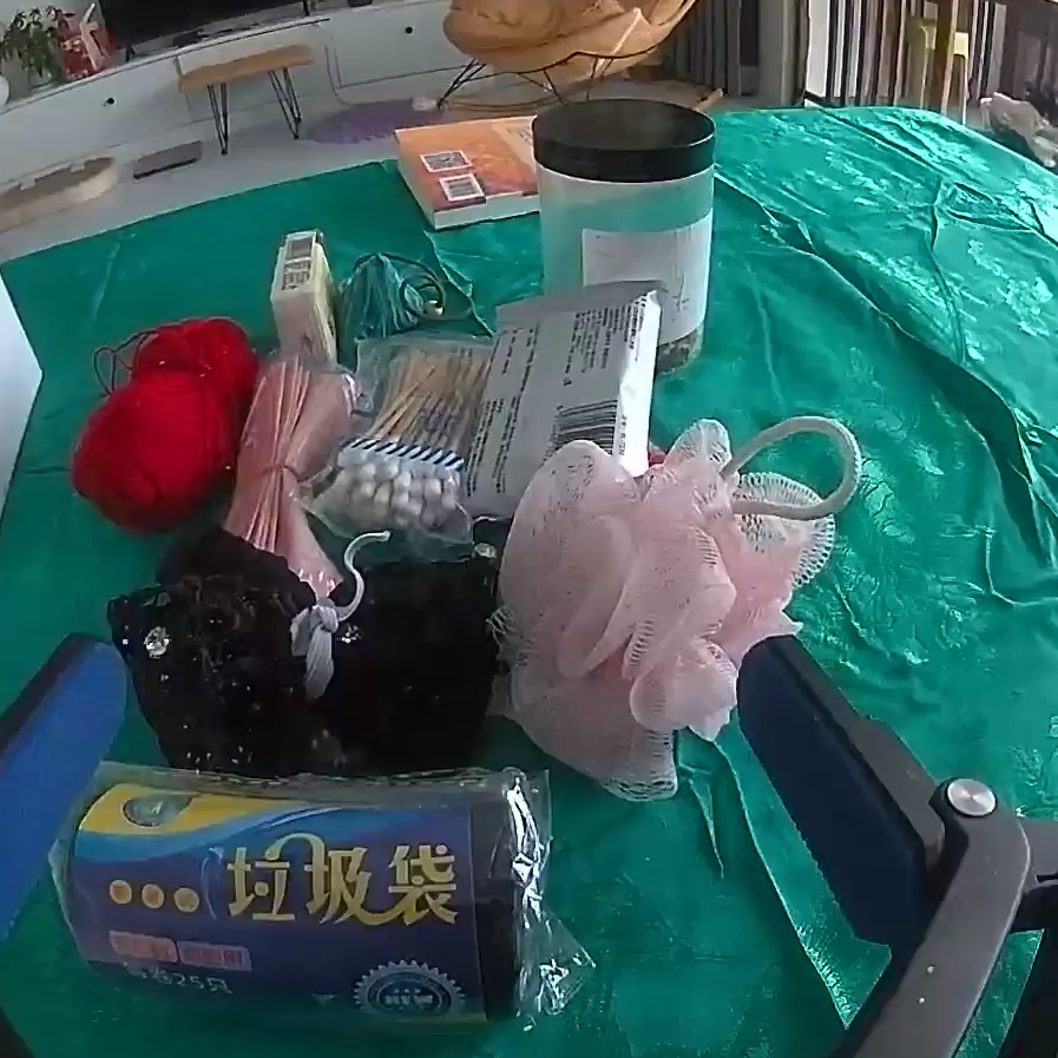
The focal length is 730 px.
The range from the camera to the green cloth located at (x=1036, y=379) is 29.3 cm.
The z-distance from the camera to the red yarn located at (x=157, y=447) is 26.8 cm.
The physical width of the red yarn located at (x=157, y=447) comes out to 5.6 cm.
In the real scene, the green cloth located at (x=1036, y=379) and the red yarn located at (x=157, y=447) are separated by 43.9 cm, point to point.
